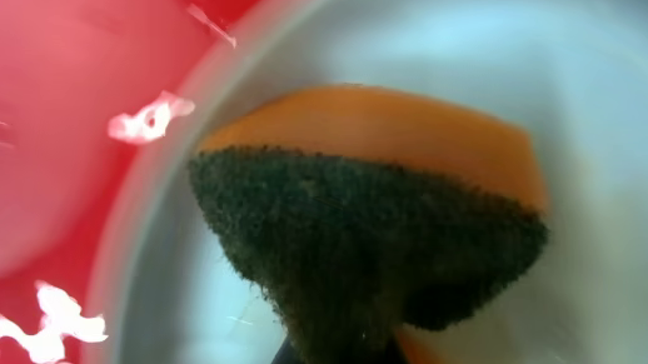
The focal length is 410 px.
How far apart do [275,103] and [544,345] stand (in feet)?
0.33

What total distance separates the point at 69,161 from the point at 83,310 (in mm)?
33

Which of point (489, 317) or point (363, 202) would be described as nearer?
point (363, 202)

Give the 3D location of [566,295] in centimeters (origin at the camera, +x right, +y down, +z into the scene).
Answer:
(6.8, 3.2, 11.1)

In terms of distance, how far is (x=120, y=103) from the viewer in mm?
83

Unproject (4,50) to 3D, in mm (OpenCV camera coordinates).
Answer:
(-59, -24, 77)

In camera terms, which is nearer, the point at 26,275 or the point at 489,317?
the point at 26,275

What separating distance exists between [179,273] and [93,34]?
0.169 feet

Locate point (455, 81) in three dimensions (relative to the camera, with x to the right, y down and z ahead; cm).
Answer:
(3.0, -2.3, 9.0)

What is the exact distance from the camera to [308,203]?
0.265 ft

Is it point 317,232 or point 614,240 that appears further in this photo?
point 614,240

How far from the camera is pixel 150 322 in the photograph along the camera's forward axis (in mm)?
93

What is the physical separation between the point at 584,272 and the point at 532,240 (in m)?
0.02

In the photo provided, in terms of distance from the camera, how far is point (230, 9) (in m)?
0.08

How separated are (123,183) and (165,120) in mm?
16

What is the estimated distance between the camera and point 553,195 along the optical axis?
0.10m

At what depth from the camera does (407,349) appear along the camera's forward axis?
0.10 m

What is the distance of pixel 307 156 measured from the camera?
82mm

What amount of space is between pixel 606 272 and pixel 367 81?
89 millimetres

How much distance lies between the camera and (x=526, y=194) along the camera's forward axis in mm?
101

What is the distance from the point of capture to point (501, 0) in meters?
0.09
